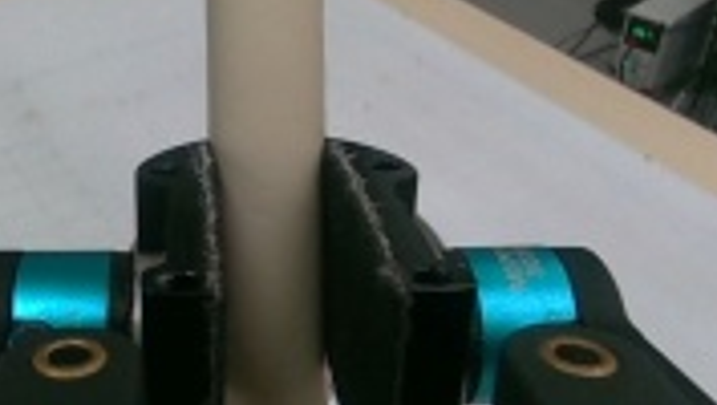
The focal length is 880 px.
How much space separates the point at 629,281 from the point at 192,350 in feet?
1.203

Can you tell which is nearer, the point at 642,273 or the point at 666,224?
the point at 642,273

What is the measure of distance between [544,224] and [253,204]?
0.364 metres

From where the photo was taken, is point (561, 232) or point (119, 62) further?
point (119, 62)

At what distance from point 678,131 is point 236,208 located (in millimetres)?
480

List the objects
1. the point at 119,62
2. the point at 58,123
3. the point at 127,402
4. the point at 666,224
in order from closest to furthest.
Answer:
the point at 127,402 → the point at 666,224 → the point at 58,123 → the point at 119,62

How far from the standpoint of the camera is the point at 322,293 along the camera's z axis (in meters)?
0.101

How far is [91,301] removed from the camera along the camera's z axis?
2.96 inches

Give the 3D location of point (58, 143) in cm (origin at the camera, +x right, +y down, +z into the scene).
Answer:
(-16.9, -3.3, 47.8)

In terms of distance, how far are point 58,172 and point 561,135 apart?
27.3 centimetres

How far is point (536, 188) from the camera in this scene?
0.467 metres

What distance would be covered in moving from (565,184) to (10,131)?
304 millimetres

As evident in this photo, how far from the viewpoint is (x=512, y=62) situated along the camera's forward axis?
1.964ft

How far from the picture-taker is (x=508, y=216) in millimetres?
448

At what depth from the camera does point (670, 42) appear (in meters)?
1.750

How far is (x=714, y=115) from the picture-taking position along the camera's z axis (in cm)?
172.6

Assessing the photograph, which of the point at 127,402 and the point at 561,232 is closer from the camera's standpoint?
the point at 127,402

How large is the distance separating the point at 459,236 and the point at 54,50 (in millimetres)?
303

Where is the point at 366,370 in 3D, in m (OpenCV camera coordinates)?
(0.000, 0.016, 0.084)

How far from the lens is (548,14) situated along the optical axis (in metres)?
2.115

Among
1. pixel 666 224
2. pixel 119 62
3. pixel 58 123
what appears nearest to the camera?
pixel 666 224

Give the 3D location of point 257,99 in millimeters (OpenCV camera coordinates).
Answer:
(-11, -11, 90)

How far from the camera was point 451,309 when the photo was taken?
0.074m
